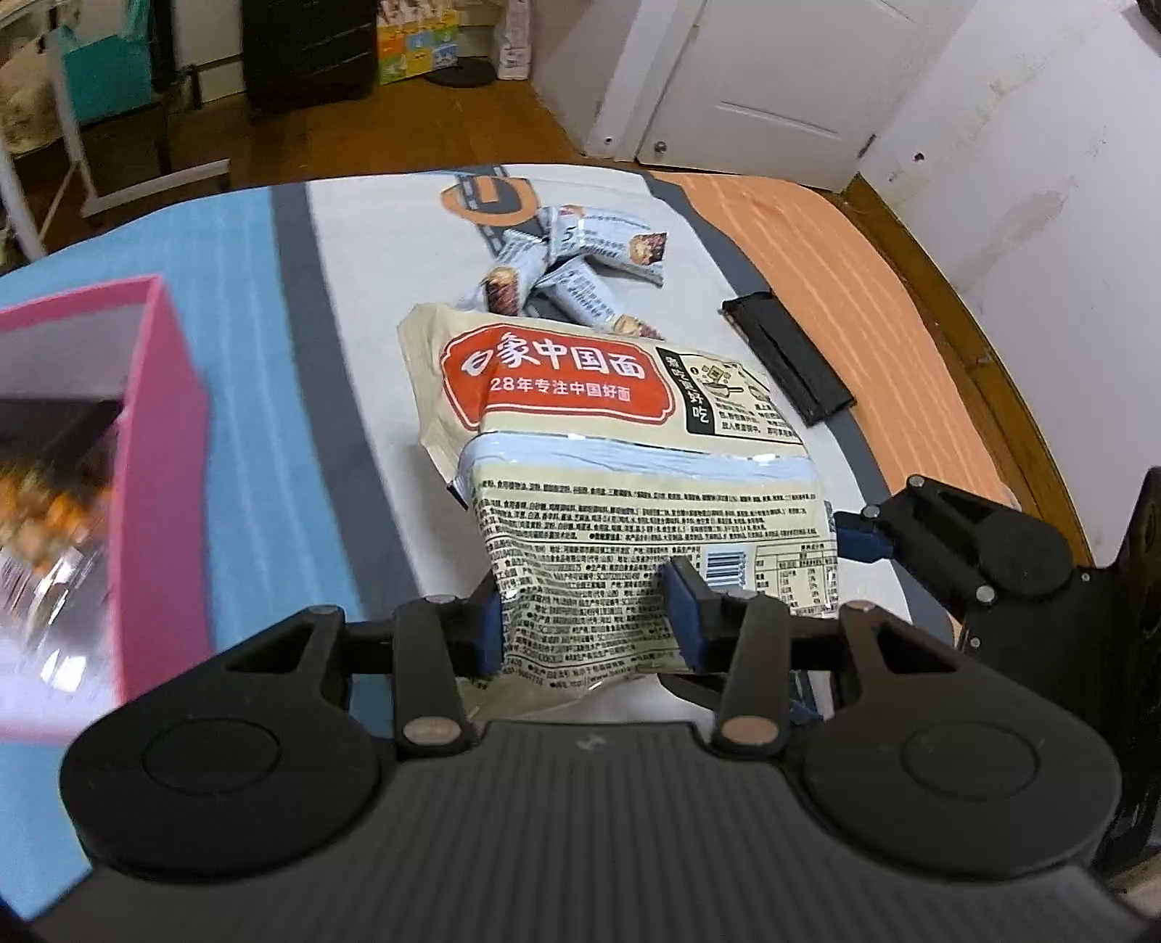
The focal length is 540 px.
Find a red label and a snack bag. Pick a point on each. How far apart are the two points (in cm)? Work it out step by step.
Red label: at (517, 368), depth ≈ 16.5 cm
Snack bag: at (599, 456), depth ≈ 15.8 cm
Difference in the image plane ≈ 3.7 cm
Depth difference = 16.5 - 15.8 = 0.7 cm
Distance = √(difference in the image plane² + depth difference²) = √(3.7² + 0.7²) = 3.8 cm
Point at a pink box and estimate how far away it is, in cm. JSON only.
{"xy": [154, 489], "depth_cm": 17.2}
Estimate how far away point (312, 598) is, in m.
0.241
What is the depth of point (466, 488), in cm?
15.3
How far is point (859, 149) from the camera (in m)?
1.435
